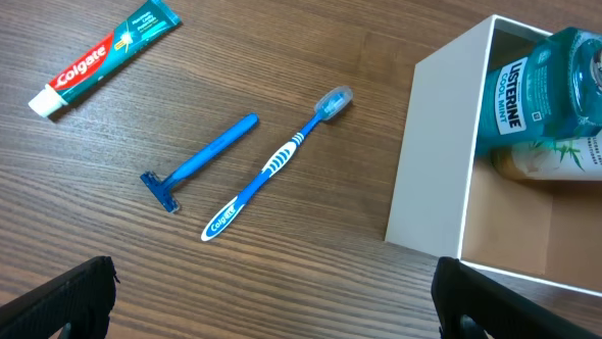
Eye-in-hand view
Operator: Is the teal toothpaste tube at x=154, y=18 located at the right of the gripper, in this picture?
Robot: Nope
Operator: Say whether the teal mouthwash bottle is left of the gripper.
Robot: Nope
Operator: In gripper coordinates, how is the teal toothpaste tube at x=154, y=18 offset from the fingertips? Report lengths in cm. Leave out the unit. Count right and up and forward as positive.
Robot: [-10.9, 5.3, 24.8]
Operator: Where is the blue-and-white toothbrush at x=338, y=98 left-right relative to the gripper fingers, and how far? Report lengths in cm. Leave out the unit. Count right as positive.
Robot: 5.7
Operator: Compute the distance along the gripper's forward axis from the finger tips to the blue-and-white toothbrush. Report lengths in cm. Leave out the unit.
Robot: 22.5
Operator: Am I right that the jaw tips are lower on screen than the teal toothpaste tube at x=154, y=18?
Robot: Yep
